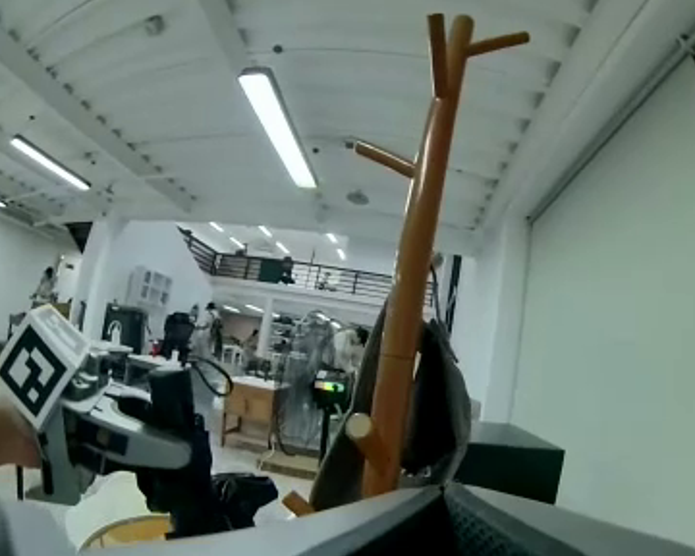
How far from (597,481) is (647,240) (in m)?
1.04

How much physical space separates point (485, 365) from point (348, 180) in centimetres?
225.9

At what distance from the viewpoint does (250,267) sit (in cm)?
553.7

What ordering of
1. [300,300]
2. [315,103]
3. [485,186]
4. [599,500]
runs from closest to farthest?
[599,500] → [315,103] → [485,186] → [300,300]

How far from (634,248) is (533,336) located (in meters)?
1.04

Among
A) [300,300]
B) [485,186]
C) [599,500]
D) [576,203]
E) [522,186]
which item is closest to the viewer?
[599,500]

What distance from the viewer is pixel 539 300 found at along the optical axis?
1.72 metres

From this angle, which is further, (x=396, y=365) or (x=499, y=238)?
(x=499, y=238)

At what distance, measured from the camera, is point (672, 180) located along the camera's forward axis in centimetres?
65.1

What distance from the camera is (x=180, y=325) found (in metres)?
5.13

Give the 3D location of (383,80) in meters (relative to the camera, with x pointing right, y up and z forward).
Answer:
(0.153, 1.293, 1.834)

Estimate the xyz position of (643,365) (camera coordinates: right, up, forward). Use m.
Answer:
(1.022, -0.261, 0.644)

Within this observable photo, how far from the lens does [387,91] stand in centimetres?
191.2

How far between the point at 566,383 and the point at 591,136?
4.617 feet

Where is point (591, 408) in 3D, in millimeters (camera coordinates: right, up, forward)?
(1042, -538, 879)

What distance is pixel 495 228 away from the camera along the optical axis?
2594 millimetres

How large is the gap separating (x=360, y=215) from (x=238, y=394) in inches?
97.62

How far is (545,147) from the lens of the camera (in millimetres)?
1528

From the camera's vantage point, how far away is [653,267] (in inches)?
27.74

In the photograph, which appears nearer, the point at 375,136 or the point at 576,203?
the point at 576,203

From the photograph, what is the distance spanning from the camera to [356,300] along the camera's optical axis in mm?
4600

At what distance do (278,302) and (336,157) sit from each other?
2800 mm

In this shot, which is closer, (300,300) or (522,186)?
(522,186)
